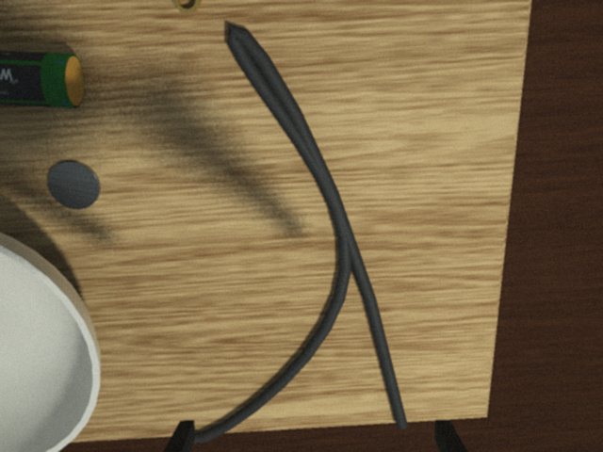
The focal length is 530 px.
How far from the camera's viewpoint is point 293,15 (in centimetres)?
21.1

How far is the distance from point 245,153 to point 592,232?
1.024m

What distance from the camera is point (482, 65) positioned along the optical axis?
0.221 metres

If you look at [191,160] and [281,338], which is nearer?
[191,160]

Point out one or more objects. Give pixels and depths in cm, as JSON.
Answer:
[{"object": "coin", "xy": [73, 185], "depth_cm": 23.6}]

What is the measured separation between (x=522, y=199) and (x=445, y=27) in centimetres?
89.3

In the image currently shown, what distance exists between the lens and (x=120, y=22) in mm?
211

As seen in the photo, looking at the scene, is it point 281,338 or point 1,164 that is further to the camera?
point 281,338

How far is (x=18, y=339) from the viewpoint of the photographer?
0.267 m

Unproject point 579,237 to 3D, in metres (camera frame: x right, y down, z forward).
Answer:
(0.559, 0.024, 1.063)

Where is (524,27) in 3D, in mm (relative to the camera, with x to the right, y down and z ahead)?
(90, -80, 215)

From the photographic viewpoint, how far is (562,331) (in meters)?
1.156

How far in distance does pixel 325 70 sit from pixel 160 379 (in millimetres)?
182

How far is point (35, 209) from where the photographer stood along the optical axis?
9.57 inches

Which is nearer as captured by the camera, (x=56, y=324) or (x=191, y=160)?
(x=191, y=160)

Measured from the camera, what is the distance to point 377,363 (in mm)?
283

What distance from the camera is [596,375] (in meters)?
1.207

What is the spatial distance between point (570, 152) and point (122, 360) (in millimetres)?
951
